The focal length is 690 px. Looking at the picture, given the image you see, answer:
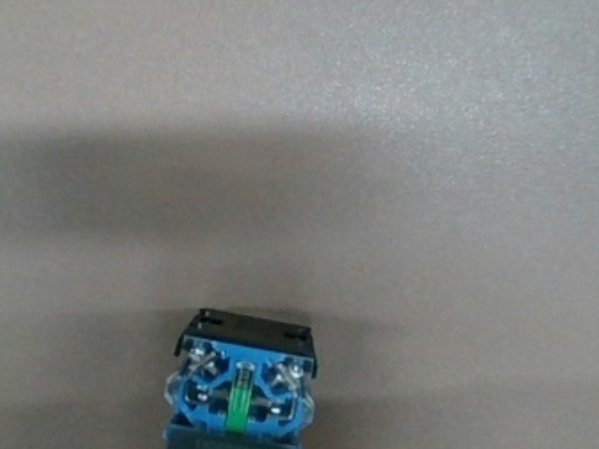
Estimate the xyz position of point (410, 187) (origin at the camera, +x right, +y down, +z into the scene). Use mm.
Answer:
(29, -10, 185)

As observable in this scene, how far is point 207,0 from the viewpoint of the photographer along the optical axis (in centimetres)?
17.8

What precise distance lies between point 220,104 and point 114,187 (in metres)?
0.04

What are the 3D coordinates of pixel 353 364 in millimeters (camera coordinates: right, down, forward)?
(15, 39, 191)

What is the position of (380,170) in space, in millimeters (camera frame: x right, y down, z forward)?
(21, -14, 184)

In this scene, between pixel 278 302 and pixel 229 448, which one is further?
pixel 278 302

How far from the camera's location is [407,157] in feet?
0.60

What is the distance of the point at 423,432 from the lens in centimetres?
19.3

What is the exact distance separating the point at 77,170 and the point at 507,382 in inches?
5.16

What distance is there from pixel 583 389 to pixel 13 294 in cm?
16.0

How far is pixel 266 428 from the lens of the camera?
165 millimetres

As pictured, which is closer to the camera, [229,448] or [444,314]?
[229,448]

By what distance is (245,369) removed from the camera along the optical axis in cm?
16.6

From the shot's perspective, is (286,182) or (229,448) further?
(286,182)

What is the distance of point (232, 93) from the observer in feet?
0.59

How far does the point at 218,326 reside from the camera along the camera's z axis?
176 millimetres

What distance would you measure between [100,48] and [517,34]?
0.11m

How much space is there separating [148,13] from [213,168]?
4.3 centimetres

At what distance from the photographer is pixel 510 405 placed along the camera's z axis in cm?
19.2

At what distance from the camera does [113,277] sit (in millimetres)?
188

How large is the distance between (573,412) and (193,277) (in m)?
0.11
